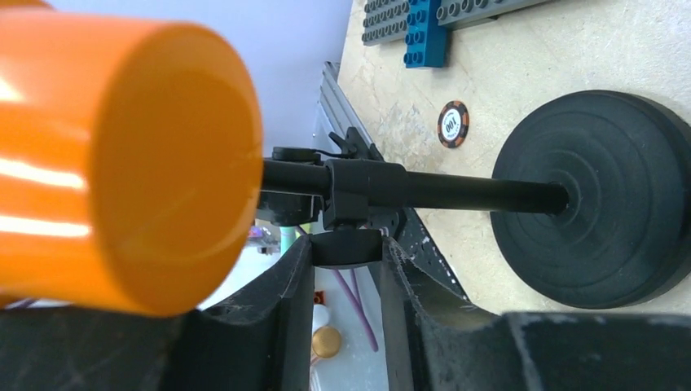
The z-distance from the camera to the surface at (x=311, y=213) is 0.411 meters.
In this image, the depth of the surface at (x=281, y=169) is roughly 0.143 meters.
The Euclidean distance from the surface at (x=401, y=282) to the surface at (x=455, y=308) measures 0.023 meters.
Subtracting the depth of the surface at (x=401, y=282) from that of the surface at (x=517, y=138) gives 0.122 meters.
Measured from the camera, the surface at (x=415, y=295) is 0.086 meters away.
In camera coordinates, the surface at (x=455, y=308) has a depth of 0.077 meters.
In camera coordinates, the surface at (x=438, y=61) has a depth of 0.299 meters.
The surface at (x=311, y=213) lies at a distance from the surface at (x=415, y=295) of about 0.331 meters.
